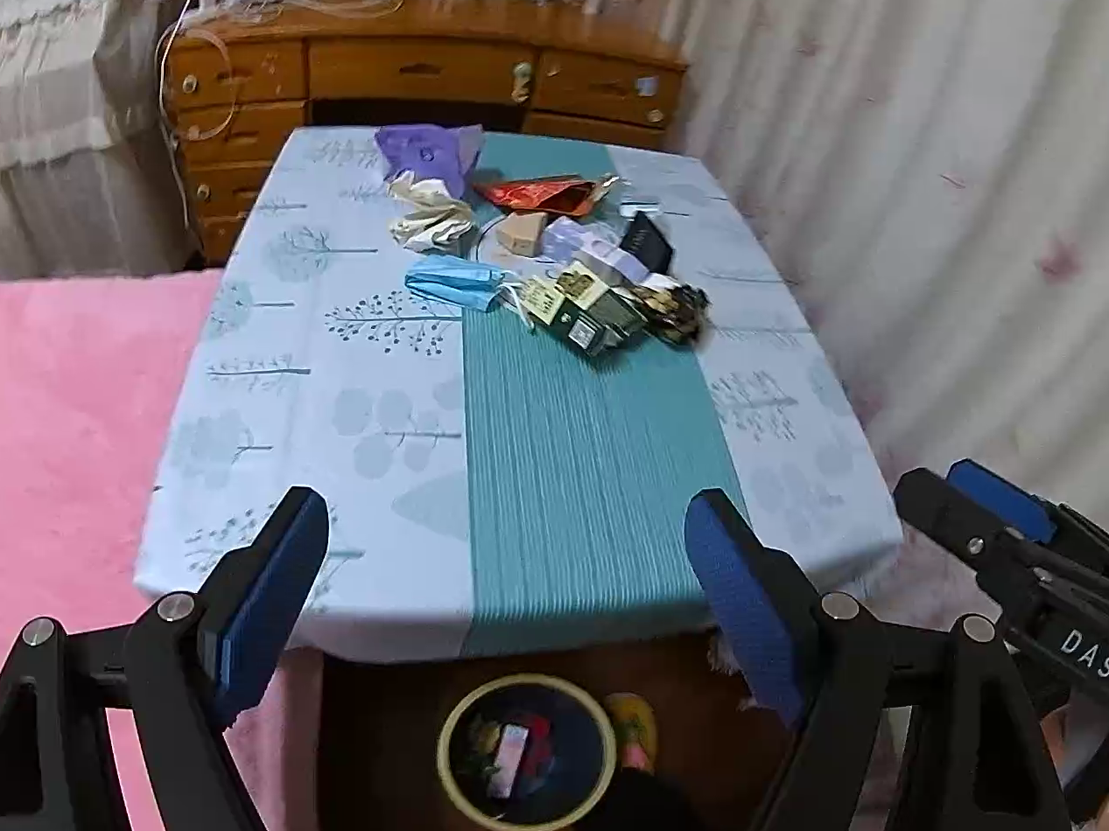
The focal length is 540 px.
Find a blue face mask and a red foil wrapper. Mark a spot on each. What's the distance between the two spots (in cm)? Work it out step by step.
Blue face mask: pixel (457, 283), depth ~ 53.8 cm
Red foil wrapper: pixel (536, 193), depth ~ 64.5 cm
Offset across the image ~ 15.6 cm
Depth offset = 64.5 - 53.8 = 10.7 cm
Total distance = sqrt(offset across the image**2 + depth offset**2) = sqrt(15.6**2 + 10.7**2) = 18.9 cm
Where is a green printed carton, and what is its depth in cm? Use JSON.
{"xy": [593, 316], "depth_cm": 52.1}
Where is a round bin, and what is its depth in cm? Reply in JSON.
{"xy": [527, 753], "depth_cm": 78.2}
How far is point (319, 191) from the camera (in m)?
0.657
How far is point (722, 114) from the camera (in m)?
1.004
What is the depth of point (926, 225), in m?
0.523
